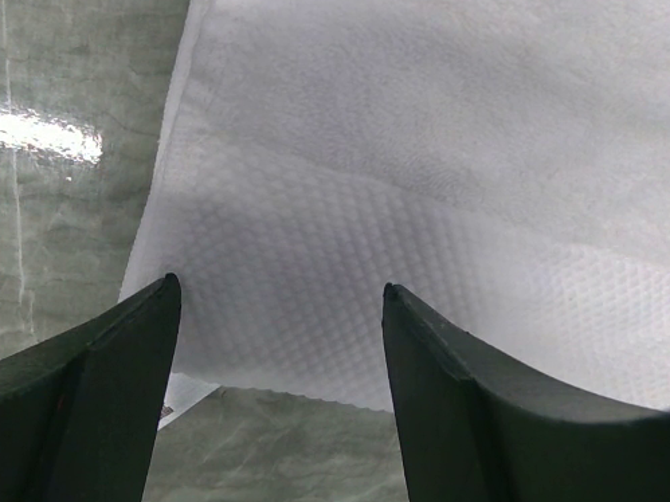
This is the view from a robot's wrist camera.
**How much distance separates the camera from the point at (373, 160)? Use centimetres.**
About 14.7 centimetres from the camera.

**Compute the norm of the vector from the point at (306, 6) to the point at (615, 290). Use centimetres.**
Looks like 13.8 centimetres.

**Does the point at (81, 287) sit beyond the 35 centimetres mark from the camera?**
No.

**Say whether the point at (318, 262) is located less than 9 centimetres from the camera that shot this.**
No.

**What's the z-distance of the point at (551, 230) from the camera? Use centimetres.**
16.9 centimetres, roughly.

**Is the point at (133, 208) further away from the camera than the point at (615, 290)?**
No.

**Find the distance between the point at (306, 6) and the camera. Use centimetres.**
I'd estimate 12.7 centimetres.

